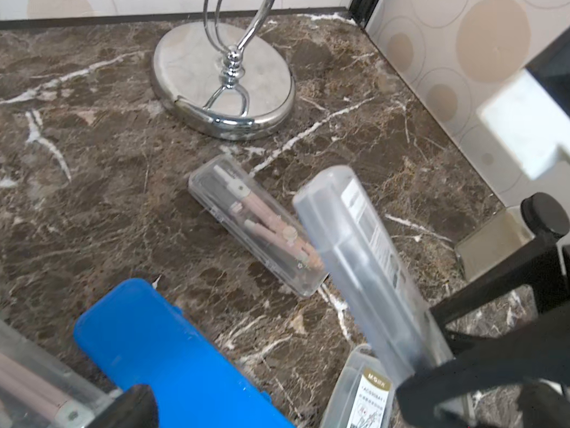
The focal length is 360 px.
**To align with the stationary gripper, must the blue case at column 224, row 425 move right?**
Yes

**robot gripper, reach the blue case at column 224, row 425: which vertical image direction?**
Down

